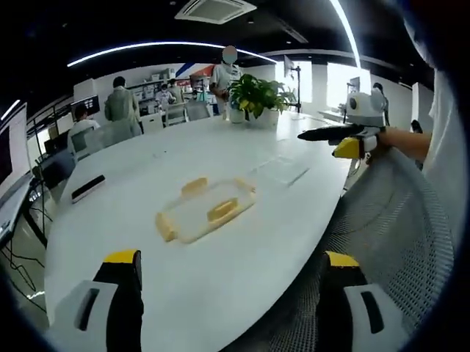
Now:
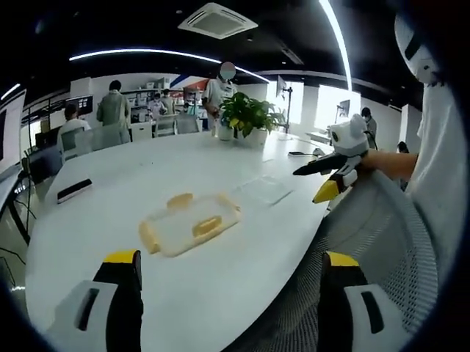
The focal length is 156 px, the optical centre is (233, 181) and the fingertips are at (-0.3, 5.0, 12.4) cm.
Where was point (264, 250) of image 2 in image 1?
[281, 232]
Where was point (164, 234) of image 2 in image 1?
[180, 222]
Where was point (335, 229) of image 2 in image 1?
[353, 209]
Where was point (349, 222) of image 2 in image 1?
[367, 202]
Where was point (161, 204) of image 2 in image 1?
[176, 193]
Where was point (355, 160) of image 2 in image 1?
[373, 130]
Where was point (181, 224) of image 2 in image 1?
[196, 209]
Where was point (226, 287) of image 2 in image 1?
[243, 272]
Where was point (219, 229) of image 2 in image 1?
[235, 212]
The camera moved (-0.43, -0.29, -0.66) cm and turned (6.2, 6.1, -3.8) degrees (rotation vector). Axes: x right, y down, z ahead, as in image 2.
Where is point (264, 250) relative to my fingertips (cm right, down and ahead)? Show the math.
Same point in image 1: (281, 232)
Lens distortion: small
Corrected for the turn = (281, 232) rotated by (-6.2, -6.1, 3.8) degrees = (261, 252)
Parallax in x = 261 - 264 = -3 px, too small to triangulate
Depth by eye ~ 24.1 cm
Right of the camera ~ 5.3 cm
Down from the camera ~ 11.7 cm
Offset = (right, down, depth) - fingertips = (5.3, 11.7, 24.1) - (-0.3, 5.0, 12.4) = (5.6, 6.7, 11.7) cm
Would the fingertips close on that exact spot? no
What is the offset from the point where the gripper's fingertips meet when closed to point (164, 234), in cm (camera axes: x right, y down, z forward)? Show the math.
Same point in image 1: (180, 222)
Lens distortion: too large to triangulate
Depth by eye ~ 24.7 cm
Right of the camera ~ -12.3 cm
Down from the camera ~ 9.6 cm
Offset = (right, down, depth) - fingertips = (-12.3, 9.6, 24.7) - (-0.3, 5.0, 12.4) = (-12.0, 4.6, 12.3) cm
Would the fingertips close on that exact spot? no
